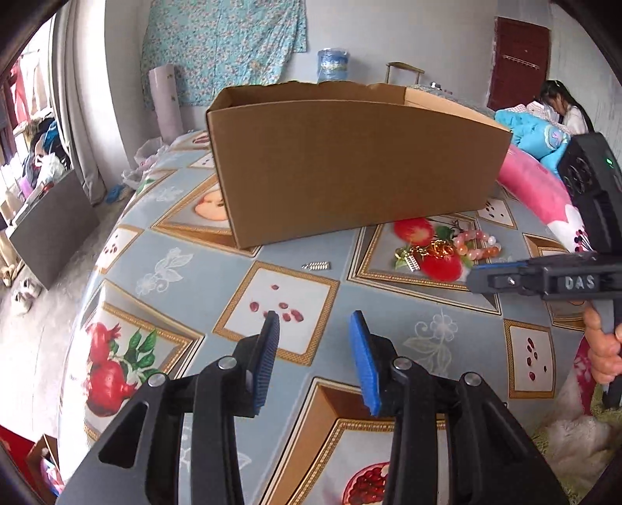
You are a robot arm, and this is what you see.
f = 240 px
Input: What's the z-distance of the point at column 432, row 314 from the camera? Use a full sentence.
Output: From the viewpoint of this photo, the point at column 432, row 314 is 0.148 metres away.
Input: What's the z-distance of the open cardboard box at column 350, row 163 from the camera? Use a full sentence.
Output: From the viewpoint of this photo, the open cardboard box at column 350, row 163 is 0.155 metres away.
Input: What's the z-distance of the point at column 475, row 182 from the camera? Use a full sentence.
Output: From the viewpoint of this photo, the point at column 475, row 182 is 0.201 metres away.
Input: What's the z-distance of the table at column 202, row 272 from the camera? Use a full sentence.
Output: From the viewpoint of this photo, the table at column 202, row 272 is 0.173 metres away.
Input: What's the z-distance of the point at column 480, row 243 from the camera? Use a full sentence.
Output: From the viewpoint of this photo, the point at column 480, row 243 is 0.199 metres away.
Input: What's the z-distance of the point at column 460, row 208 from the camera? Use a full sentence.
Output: From the viewpoint of this photo, the point at column 460, row 208 is 0.227 metres away.
